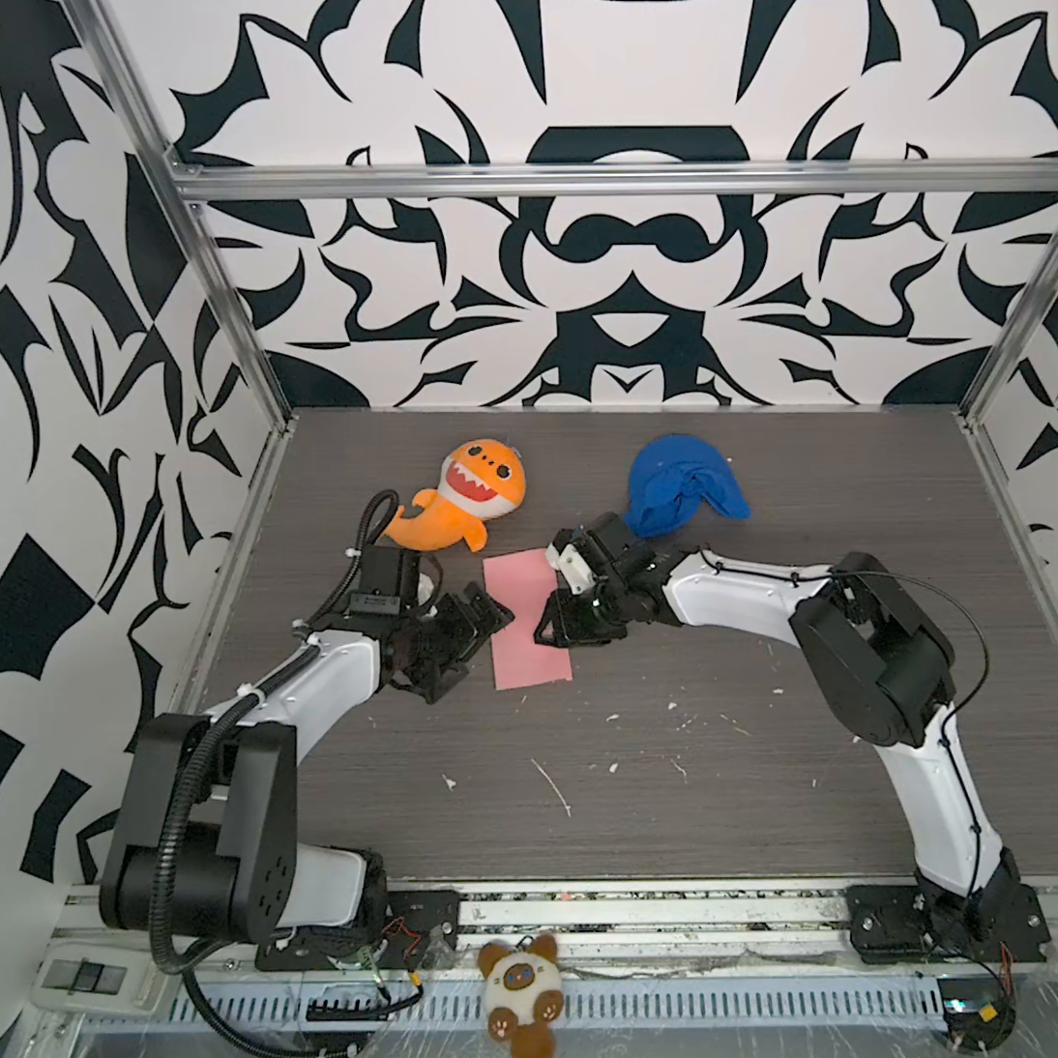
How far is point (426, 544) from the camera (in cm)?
103.9
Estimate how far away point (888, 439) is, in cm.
125.0
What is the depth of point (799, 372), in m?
1.240
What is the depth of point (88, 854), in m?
0.811
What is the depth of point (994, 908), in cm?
65.2
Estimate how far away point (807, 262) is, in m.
1.092
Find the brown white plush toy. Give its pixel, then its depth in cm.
(522, 984), 69.6 cm
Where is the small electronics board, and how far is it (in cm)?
(981, 1015), 71.3 cm
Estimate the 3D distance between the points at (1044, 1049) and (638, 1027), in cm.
38.5
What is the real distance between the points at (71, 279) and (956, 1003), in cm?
118.8
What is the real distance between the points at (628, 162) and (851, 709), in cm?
72.9
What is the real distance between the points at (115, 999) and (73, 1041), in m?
0.061
